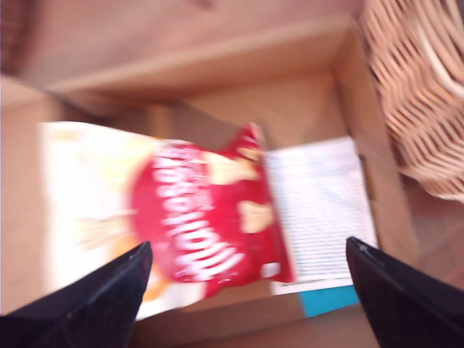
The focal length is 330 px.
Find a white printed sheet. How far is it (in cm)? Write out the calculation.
Pixel: (319, 210)
Edge pixels: (309, 144), (327, 287)
Apparent size = sqrt((327 - 309)**2 + (287 - 144)**2) = 144 px
Real size ~ 9.6 cm
Distance = focal length * real size / apparent size = 330 * 9.6 / 144 = 22.0 cm
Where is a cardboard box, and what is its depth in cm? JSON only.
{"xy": [304, 94], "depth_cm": 21.8}
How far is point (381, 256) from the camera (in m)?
0.111
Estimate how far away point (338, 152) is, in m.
0.216
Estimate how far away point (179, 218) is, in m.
0.173
